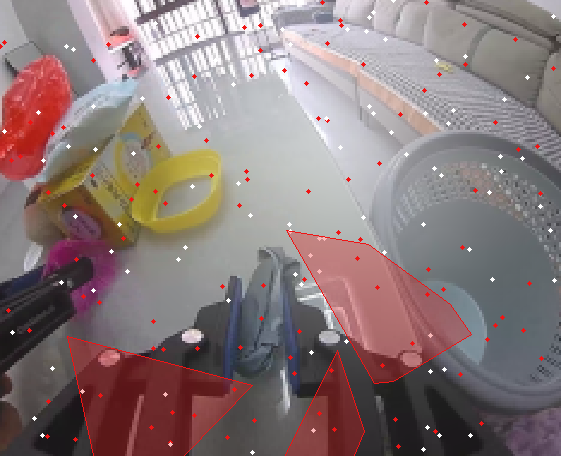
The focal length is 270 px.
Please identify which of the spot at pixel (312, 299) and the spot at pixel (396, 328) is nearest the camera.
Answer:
spot at pixel (396, 328)
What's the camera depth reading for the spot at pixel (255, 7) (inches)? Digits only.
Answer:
93.4
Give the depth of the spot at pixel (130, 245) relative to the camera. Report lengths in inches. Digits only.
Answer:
7.0
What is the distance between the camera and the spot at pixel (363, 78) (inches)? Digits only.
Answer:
41.6
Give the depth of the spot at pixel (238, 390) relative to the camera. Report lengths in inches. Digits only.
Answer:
4.4
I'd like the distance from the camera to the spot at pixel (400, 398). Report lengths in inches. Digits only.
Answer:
2.2
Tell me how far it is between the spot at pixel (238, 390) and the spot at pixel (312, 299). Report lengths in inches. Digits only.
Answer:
2.4
